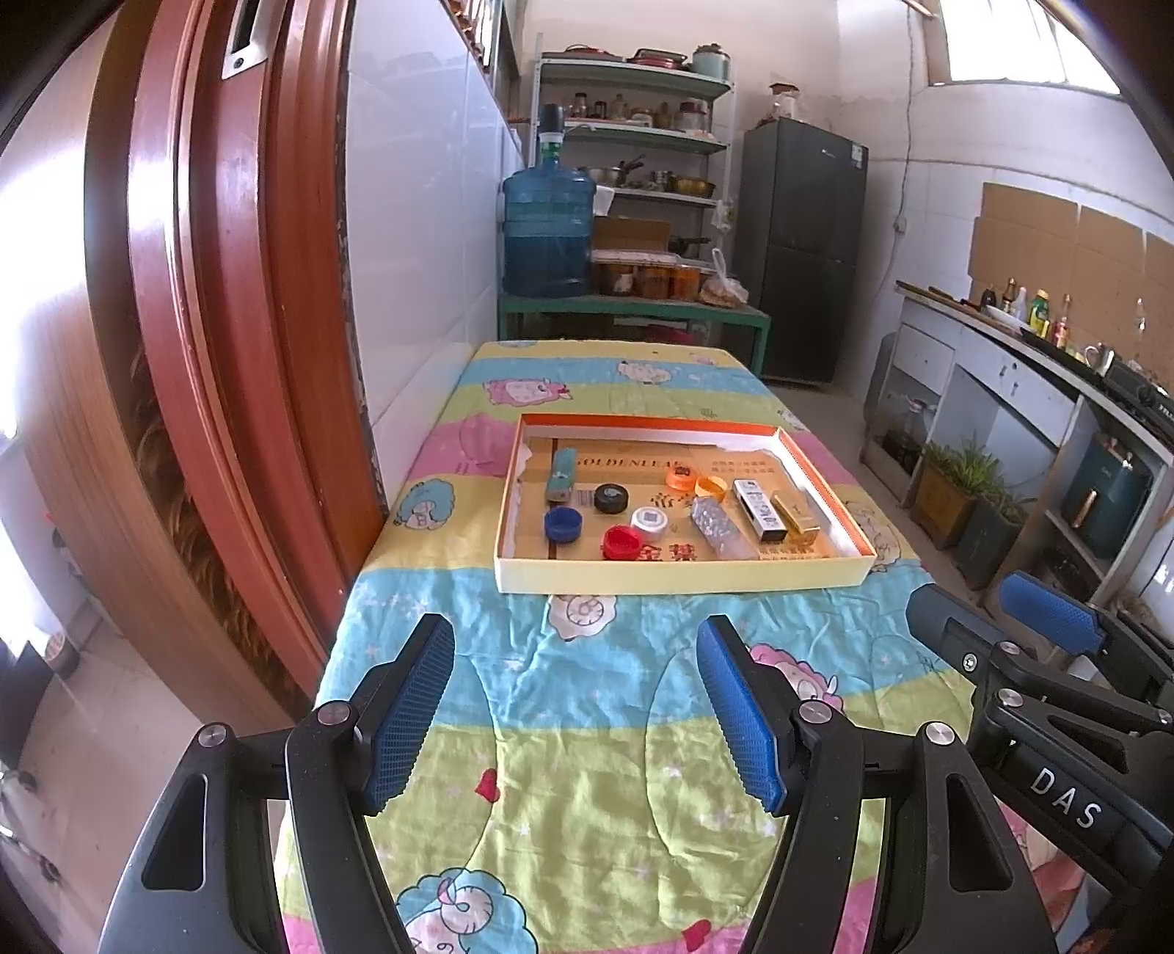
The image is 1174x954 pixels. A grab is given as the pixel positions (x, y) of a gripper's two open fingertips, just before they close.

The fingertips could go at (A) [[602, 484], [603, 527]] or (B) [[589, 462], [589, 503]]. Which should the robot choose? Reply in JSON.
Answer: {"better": "A", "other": "finger_hits_object"}

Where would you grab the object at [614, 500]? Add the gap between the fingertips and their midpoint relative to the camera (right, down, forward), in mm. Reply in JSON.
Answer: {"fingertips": [[582, 501], [639, 508]], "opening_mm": 51, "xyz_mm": [28, 2, 398]}

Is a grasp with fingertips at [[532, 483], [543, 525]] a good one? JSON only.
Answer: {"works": false, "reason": "finger_hits_object"}

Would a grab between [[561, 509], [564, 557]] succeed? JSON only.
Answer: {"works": true}

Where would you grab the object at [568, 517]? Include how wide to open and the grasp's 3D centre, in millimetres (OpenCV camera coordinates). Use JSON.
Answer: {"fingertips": [[531, 530], [594, 532]], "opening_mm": 50, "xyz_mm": [-13, 23, 365]}

